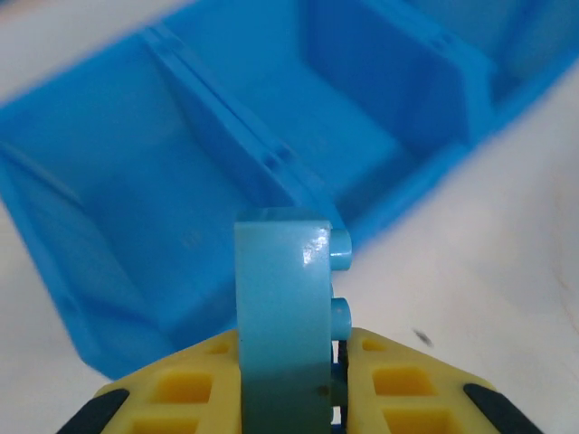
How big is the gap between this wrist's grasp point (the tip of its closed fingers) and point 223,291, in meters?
0.213

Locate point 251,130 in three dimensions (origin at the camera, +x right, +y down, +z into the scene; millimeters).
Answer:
(-25, -56, 231)

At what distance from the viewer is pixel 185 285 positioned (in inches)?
11.89

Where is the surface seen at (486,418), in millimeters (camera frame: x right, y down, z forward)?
(30, 30, 53)

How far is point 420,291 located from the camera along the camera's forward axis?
292 mm

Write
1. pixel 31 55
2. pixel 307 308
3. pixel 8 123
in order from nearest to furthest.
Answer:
pixel 307 308 → pixel 8 123 → pixel 31 55

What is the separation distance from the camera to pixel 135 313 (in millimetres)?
265

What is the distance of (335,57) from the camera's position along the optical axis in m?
0.350

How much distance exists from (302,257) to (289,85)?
35.2 centimetres

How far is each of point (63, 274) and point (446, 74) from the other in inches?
11.26

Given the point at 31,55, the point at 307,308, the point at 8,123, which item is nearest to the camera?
the point at 307,308

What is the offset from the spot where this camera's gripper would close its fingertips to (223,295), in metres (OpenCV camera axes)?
(-0.057, 0.031, 0.203)

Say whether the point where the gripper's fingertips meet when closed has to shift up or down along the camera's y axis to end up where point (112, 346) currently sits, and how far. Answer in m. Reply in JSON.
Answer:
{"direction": "down", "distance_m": 0.037}

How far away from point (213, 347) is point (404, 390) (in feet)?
0.135

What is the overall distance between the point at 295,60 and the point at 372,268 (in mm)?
245

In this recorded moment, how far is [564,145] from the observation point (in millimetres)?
340

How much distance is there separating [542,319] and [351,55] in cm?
27.6

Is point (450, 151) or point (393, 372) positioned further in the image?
point (450, 151)

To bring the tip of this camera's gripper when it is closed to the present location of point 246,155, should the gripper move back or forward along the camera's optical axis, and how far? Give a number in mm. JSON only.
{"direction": "forward", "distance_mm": 141}

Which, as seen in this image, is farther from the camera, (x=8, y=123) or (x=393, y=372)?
(x=8, y=123)

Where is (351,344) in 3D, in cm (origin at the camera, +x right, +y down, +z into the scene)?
(1.4, 2.9, 8.0)

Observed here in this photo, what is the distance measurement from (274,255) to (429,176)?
0.785 feet

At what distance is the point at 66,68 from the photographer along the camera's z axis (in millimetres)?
266

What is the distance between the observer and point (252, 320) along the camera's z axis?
0.221 feet

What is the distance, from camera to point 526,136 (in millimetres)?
346

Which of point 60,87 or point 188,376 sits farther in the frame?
point 60,87

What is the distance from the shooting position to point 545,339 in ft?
0.890
